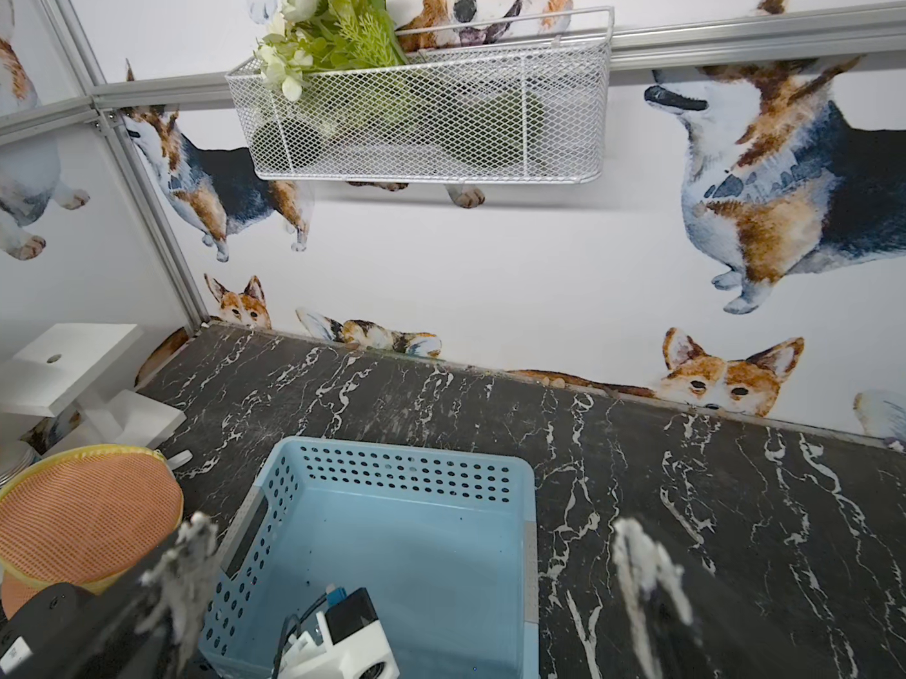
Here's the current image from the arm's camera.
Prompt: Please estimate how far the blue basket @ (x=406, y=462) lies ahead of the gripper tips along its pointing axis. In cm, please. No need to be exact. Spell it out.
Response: thirty centimetres

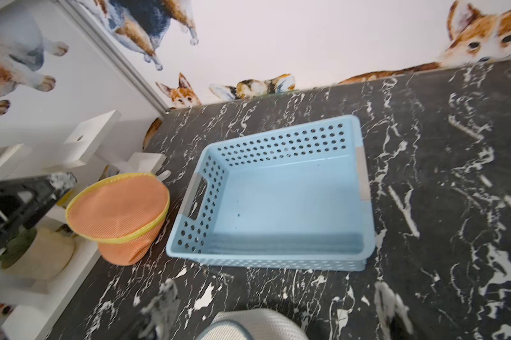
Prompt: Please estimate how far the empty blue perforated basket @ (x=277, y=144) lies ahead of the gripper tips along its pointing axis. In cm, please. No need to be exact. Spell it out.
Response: thirty-three centimetres

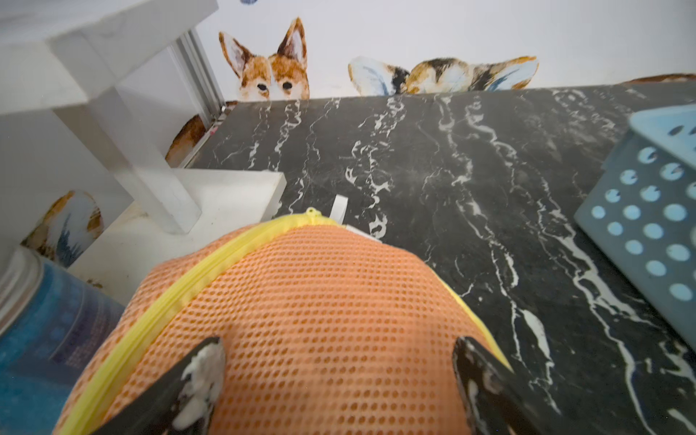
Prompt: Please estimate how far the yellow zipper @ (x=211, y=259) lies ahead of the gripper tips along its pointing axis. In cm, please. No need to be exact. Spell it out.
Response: four centimetres

